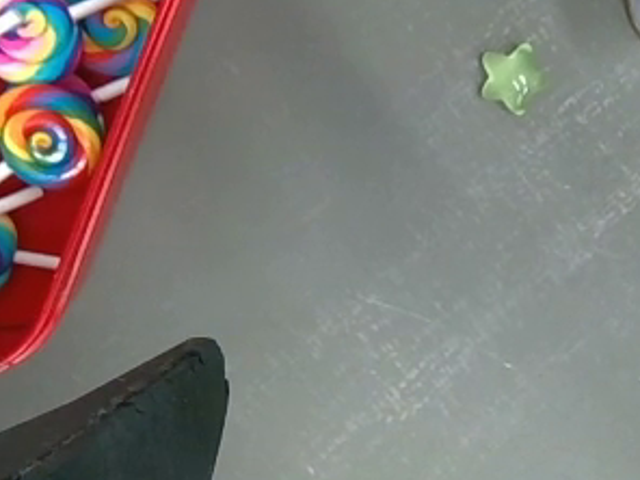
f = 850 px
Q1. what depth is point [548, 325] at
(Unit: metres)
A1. around 0.275m

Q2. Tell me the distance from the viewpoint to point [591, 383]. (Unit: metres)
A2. around 0.280m

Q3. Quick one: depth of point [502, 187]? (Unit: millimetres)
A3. around 267mm

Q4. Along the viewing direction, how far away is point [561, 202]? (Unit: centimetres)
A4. around 27.0cm

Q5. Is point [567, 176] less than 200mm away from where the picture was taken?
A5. nope

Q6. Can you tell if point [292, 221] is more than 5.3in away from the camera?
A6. yep

